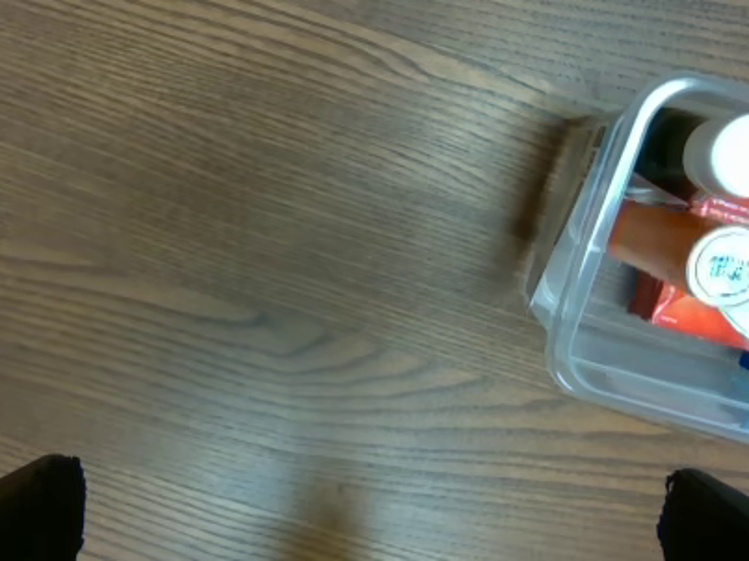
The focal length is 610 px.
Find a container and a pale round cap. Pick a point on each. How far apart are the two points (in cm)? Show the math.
Container: pixel (662, 376), depth ≈ 29.4 cm
Pale round cap: pixel (736, 156), depth ≈ 21.3 cm
Offset in the image plane ≈ 9.2 cm
Depth offset = 29.4 - 21.3 = 8.1 cm
Total distance = √(offset in the image plane² + depth offset²) = √(9.2² + 8.1²) = 12.3 cm
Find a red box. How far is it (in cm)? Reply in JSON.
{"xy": [746, 327], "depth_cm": 30.6}
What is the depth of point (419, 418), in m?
0.355
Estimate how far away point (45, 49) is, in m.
0.311
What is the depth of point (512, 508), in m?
0.367
